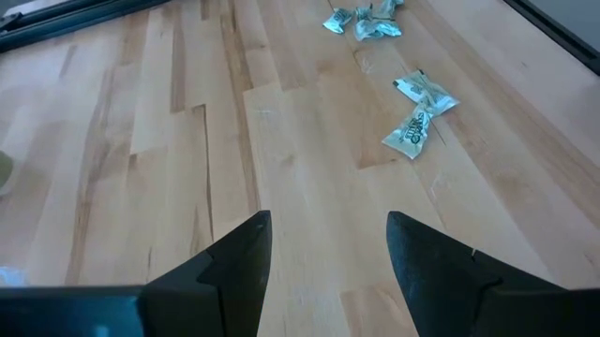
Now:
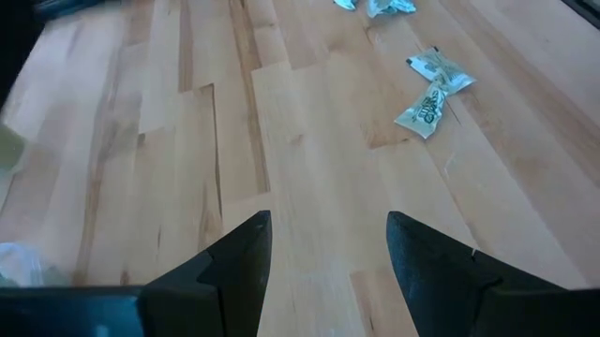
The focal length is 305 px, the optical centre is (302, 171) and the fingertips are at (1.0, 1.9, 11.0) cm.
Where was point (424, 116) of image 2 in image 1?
[410, 137]
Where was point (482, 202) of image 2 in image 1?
[467, 221]
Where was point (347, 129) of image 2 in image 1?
[336, 150]
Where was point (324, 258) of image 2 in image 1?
[315, 279]
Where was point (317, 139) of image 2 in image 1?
[308, 160]
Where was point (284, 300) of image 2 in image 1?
[276, 320]
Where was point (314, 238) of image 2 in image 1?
[305, 258]
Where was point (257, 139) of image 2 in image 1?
[248, 158]
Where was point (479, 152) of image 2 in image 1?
[464, 171]
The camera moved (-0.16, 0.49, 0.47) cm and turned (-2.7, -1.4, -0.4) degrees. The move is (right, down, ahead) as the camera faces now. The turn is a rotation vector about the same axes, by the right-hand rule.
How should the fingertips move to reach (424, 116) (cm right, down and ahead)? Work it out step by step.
Match in image 1: (410, 137)
Lens distortion: small
Corrected for the turn = (410, 137) rotated by (2.7, 1.4, 0.4) degrees = (419, 123)
Disparity in y = 123 - 116 = 7 px, too small to triangulate
Depth by eye ≈ 25.2 cm
Right of the camera = (x - centre x) · depth / focal length = (424 - 302) · 25.2 / 305 = 10.1 cm
Down from the camera = (y - centre y) · depth / focal length = (116 - 171) · 25.2 / 305 = -4.5 cm
From the fingertips = (right, down, depth) - fingertips = (10.1, -4.5, 25.2) - (1.0, 1.9, 11.0) = (9.1, -6.4, 14.2) cm
Would the fingertips close on that exact spot? no
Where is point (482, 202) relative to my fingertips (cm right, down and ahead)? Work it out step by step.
Match in image 1: (467, 221)
Lens distortion: small
Corrected for the turn = (467, 221) rotated by (2.7, 1.4, 0.4) degrees = (475, 208)
Disparity in x = 475 - 482 = -7 px, too small to triangulate
Depth by eye ≈ 21.3 cm
Right of the camera = (x - centre x) · depth / focal length = (482 - 302) · 21.3 / 305 = 12.6 cm
Down from the camera = (y - centre y) · depth / focal length = (202 - 171) · 21.3 / 305 = 2.2 cm
From the fingertips = (right, down, depth) - fingertips = (12.6, 2.2, 21.3) - (1.0, 1.9, 11.0) = (11.6, 0.3, 10.3) cm
Would the fingertips close on that exact spot? no
